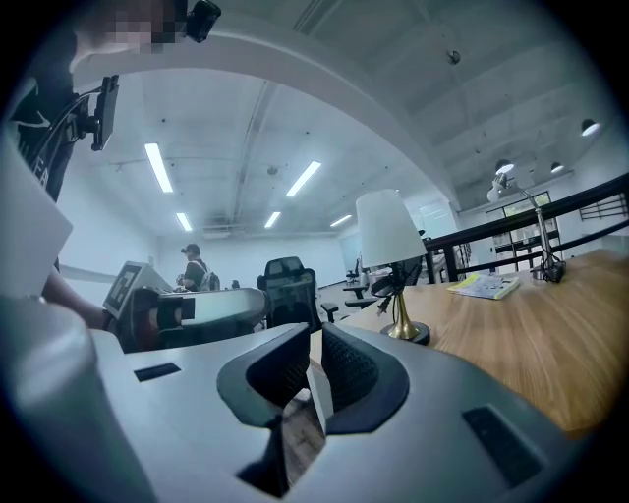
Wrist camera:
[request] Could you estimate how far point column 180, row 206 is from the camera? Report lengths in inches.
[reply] 132.4
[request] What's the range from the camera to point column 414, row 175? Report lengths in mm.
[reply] 4249
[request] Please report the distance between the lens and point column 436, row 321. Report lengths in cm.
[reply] 34.8
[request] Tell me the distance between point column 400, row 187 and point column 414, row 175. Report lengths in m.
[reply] 0.660
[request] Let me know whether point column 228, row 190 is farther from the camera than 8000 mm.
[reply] no
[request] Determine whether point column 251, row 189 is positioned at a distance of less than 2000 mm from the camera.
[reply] no
